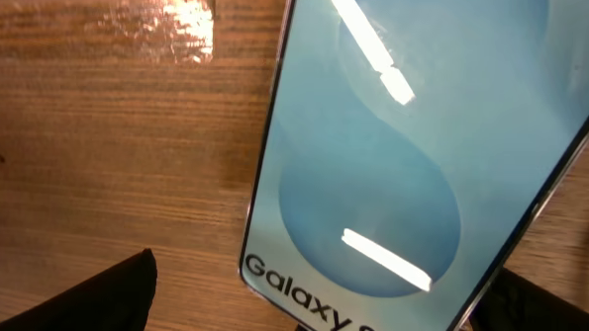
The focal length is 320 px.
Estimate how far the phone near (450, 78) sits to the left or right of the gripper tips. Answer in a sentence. The sideways correction needed to align the end effector with the phone near (450, 78) is 3.4 cm right.
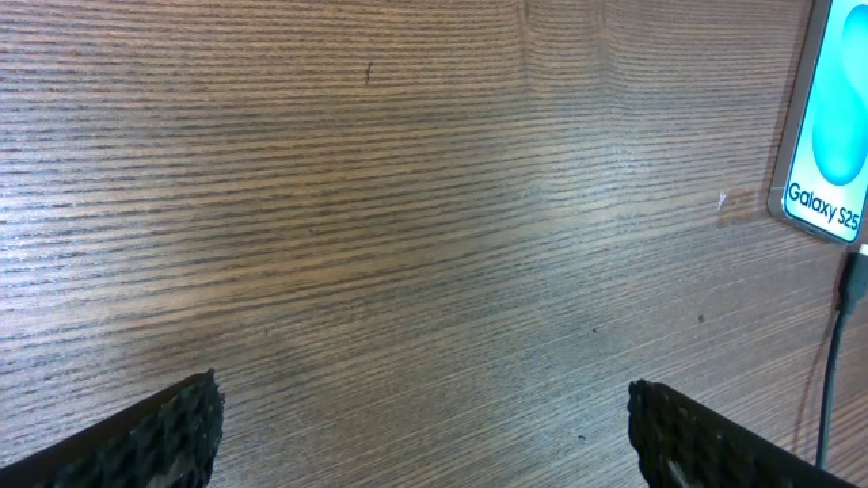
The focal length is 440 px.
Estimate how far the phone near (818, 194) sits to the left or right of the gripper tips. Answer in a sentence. The sideways correction needed to align the end effector with the phone near (818, 194) is 19.6 cm right.
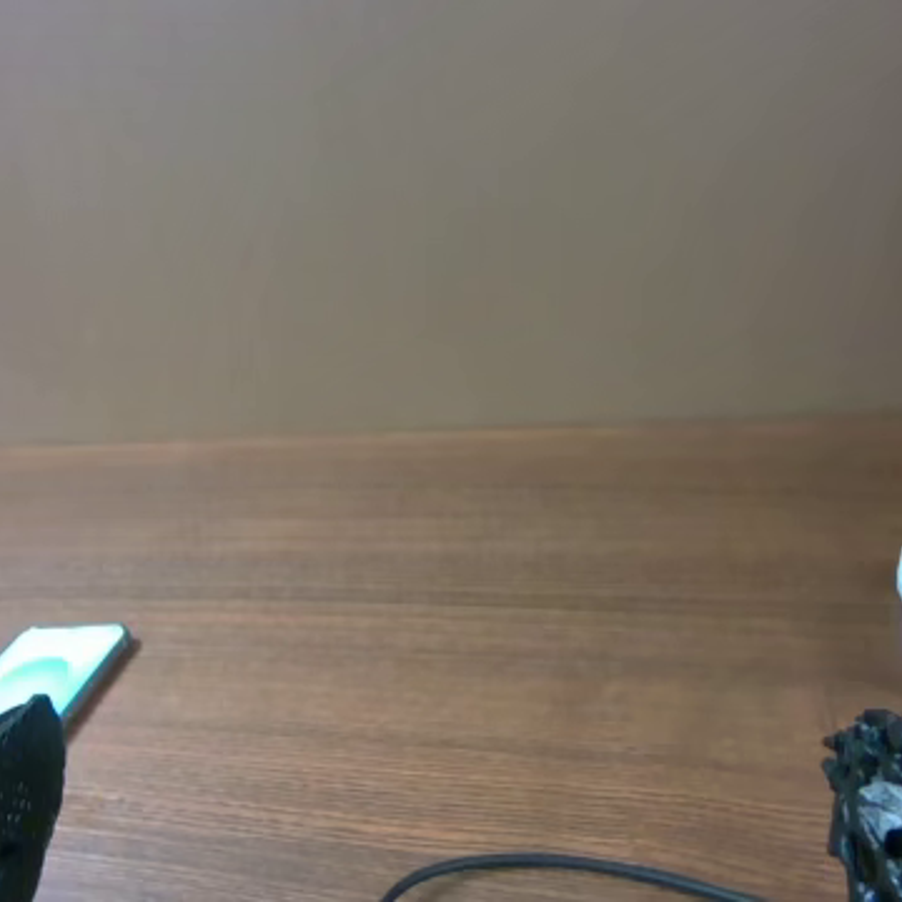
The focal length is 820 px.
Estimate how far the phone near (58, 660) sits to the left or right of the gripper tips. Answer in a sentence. The sideways correction needed to align the end effector with the phone near (58, 660) is 20.8 cm left.
